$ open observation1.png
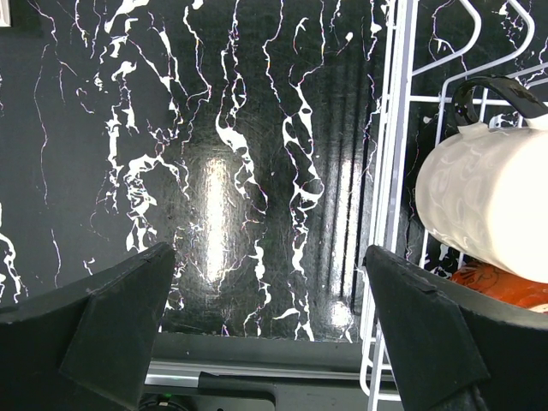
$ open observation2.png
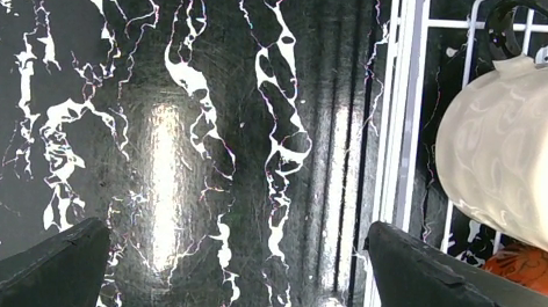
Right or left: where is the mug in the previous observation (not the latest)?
Right
